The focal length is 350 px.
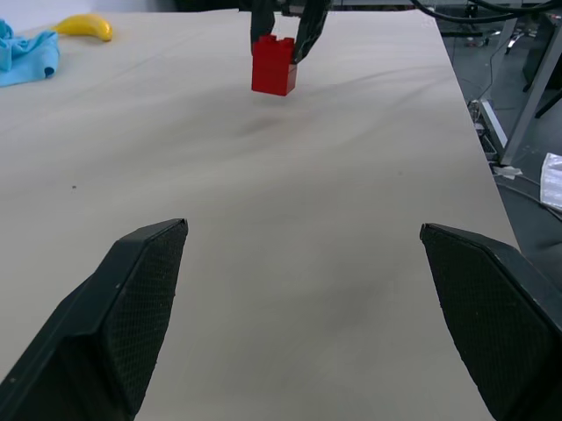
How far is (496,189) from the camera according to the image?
21.6 cm

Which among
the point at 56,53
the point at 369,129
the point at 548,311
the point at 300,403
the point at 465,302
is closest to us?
the point at 548,311

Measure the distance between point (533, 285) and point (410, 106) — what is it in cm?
29.3

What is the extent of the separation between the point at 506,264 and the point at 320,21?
0.283 m

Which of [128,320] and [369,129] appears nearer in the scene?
[128,320]

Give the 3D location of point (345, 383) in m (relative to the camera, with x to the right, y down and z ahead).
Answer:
(0.022, 0.058, 0.116)

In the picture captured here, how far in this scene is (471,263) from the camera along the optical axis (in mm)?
76

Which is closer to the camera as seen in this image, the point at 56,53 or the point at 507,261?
the point at 507,261

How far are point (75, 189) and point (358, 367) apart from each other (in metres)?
0.219

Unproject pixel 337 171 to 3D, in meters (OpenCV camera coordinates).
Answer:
(0.039, -0.028, 0.237)

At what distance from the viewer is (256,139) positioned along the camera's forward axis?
0.922 feet

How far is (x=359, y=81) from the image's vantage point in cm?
38.1

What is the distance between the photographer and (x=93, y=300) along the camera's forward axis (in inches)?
2.38

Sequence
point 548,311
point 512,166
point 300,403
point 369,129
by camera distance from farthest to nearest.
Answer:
point 512,166
point 369,129
point 300,403
point 548,311

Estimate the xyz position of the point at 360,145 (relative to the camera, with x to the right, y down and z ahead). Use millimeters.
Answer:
(61, -51, 266)

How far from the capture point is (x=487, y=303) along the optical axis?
0.233 feet

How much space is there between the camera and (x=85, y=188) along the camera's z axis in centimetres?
24.1

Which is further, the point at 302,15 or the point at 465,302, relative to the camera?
the point at 302,15

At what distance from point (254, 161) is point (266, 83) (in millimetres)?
110

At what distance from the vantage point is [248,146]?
0.272 m

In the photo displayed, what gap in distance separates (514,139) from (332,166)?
1.338 meters

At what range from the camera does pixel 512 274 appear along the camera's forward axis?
66 mm
